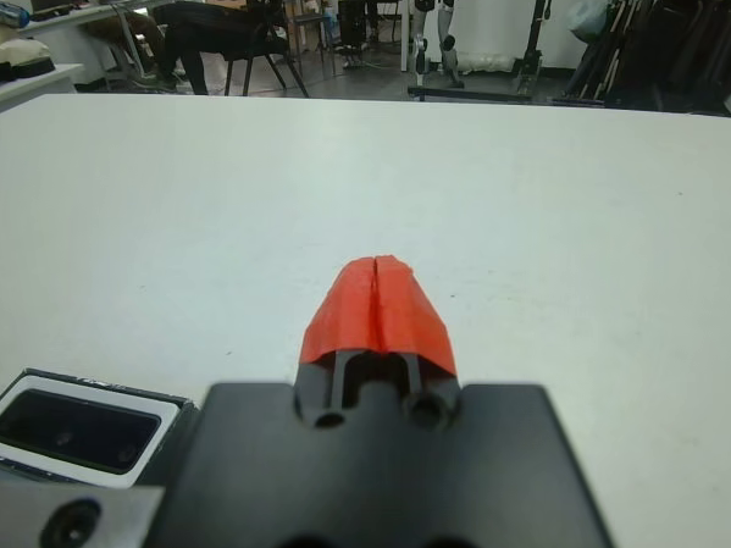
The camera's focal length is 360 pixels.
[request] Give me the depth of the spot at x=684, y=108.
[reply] 75.2 in.
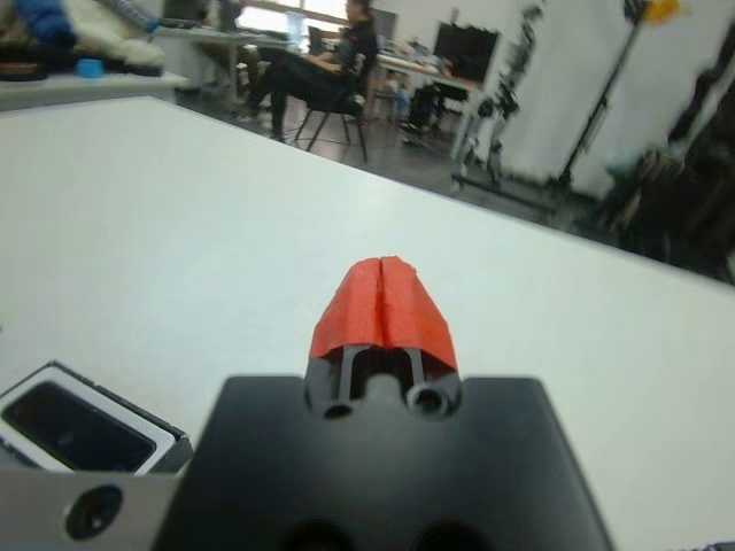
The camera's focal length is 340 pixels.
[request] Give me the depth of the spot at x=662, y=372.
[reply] 12.6 in.
